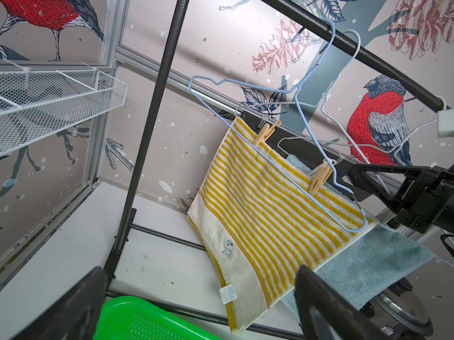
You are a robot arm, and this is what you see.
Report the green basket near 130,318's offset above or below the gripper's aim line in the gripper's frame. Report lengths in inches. down: 12.0 in
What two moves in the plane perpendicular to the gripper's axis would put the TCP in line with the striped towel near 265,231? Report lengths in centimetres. right: 14.8 cm, then down: 22.7 cm
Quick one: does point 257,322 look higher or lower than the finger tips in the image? lower
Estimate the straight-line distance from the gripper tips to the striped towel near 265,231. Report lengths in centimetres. 37.3 cm
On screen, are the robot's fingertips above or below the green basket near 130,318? above
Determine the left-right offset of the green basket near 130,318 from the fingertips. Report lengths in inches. left: 4.9 in
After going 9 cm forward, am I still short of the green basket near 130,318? yep
